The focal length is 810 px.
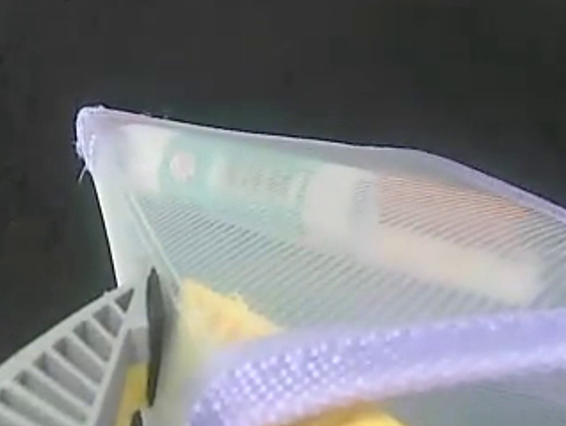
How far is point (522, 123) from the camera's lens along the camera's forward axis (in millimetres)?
326

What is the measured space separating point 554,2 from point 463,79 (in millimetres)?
53

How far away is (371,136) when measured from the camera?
0.308 m

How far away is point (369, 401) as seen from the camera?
0.340 ft

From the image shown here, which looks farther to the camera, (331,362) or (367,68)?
(367,68)

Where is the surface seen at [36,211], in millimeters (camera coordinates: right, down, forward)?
(-86, -1, 279)

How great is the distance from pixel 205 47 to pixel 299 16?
0.039 m

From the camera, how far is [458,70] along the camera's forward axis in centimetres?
32.0

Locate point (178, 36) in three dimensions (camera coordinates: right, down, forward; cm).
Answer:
(-3.8, -6.5, 29.2)

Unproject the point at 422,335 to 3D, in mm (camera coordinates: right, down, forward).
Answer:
(19, 16, 111)

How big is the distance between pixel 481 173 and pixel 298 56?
0.271 ft

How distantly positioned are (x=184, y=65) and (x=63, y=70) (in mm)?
43

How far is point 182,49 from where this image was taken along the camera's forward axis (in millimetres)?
292

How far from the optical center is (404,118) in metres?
0.313

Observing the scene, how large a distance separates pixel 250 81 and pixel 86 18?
2.49 inches

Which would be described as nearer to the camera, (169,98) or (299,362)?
(299,362)

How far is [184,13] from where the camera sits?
0.961 feet

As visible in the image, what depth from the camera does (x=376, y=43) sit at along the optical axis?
31.1cm

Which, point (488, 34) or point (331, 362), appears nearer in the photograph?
point (331, 362)

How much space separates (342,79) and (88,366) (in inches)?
8.53

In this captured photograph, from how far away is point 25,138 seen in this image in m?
0.278
